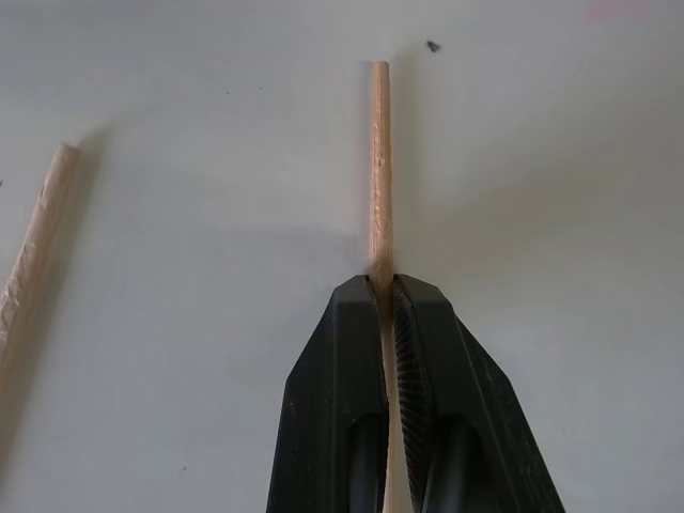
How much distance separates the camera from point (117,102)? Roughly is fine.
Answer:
104 millimeters
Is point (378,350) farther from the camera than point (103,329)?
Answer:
no
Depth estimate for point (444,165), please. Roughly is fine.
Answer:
110 millimeters
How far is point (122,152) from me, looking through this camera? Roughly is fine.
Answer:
104 millimeters
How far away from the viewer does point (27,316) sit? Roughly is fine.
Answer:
99 millimeters
